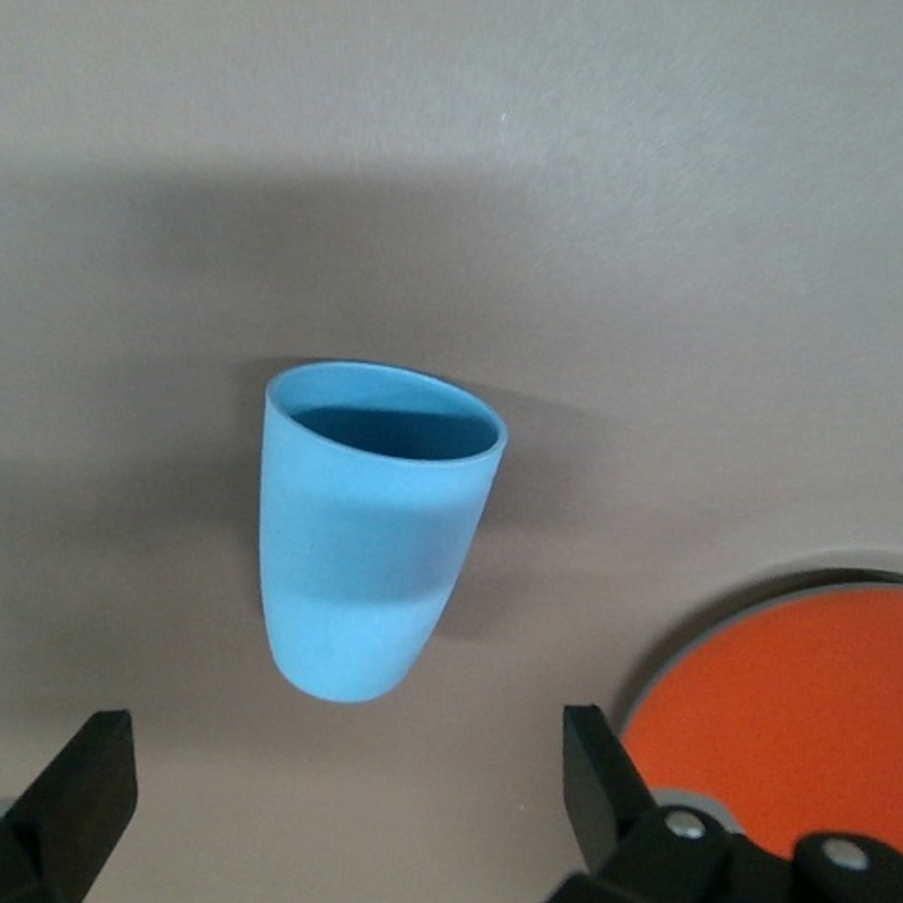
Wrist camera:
If the end effector wanted to touch the cup at [386, 497], how should it shift along each of its own axes in mm? Answer: right: 8 mm, then up: 41 mm, then forward: 53 mm
